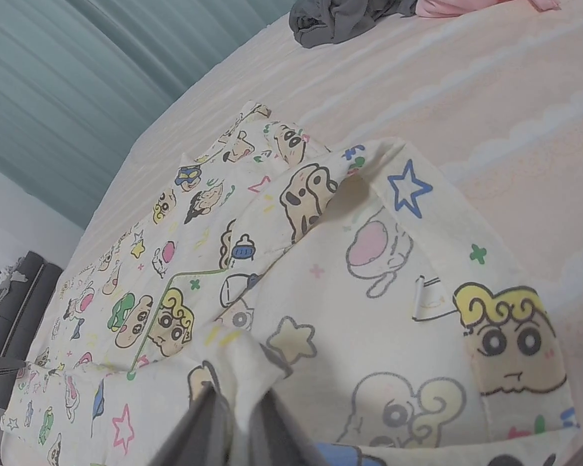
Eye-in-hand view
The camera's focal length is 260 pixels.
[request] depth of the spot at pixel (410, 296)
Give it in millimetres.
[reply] 108 millimetres
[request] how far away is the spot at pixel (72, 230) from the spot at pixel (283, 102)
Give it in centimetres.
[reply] 246.2 centimetres
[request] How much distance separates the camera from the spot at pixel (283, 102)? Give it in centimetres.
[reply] 31.4 centimetres
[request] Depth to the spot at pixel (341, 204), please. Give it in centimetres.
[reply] 15.5 centimetres
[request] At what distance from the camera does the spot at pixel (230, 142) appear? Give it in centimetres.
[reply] 30.0 centimetres
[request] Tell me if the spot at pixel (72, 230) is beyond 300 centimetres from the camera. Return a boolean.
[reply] false
